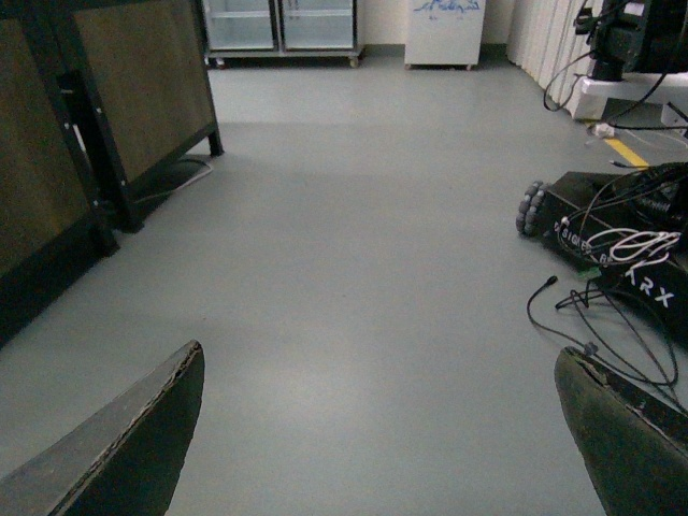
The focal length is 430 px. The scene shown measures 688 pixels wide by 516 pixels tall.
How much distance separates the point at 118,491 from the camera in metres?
0.068

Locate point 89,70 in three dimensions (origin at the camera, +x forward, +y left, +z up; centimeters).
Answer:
(106.4, 64.0, 48.5)

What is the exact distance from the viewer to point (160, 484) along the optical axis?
0.080 m

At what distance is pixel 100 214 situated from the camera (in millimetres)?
1134

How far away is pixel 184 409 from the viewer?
8.7cm

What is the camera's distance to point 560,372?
0.097 meters

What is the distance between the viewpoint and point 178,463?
87mm

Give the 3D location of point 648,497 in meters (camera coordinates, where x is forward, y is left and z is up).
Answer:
(0.073, -0.052, -0.040)

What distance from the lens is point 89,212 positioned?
1.115 meters

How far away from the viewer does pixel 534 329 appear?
0.861 meters

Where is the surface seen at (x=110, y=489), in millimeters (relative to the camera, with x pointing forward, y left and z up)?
(66, 36, -35)

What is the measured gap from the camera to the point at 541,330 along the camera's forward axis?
2.819 feet
